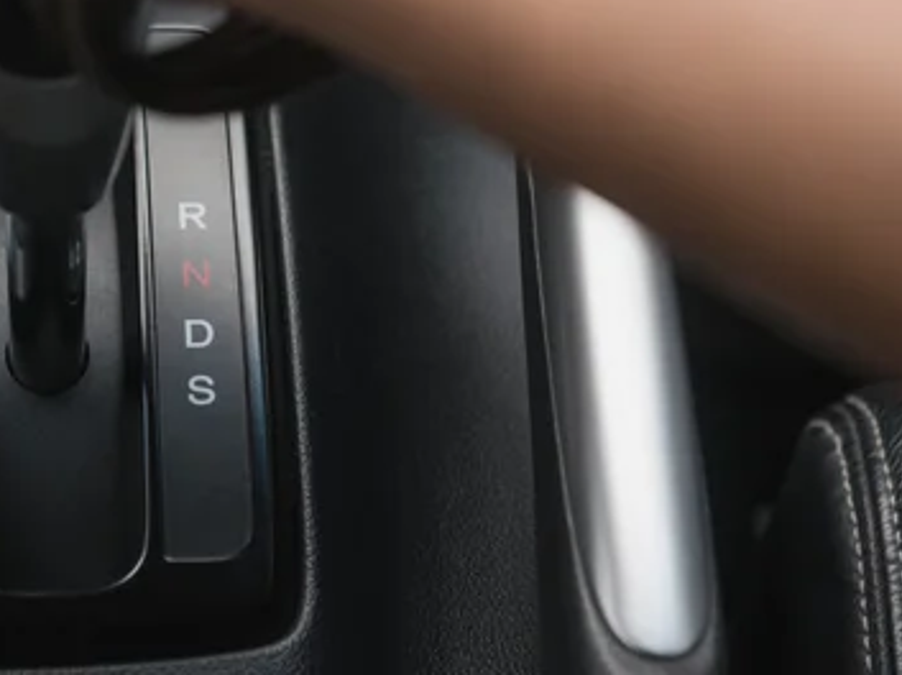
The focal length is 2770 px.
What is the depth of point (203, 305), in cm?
70.2
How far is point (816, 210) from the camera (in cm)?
43.2
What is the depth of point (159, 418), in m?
0.691
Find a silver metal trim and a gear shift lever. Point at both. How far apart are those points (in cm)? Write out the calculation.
Silver metal trim: at (627, 420), depth ~ 68.2 cm
Gear shift lever: at (19, 121), depth ~ 55.1 cm
Offset across the image ~ 14.7 cm
Depth offset = 68.2 - 55.1 = 13.1 cm
Straight-line distance = sqrt(offset across the image**2 + depth offset**2) = sqrt(14.7**2 + 13.1**2) = 19.7 cm
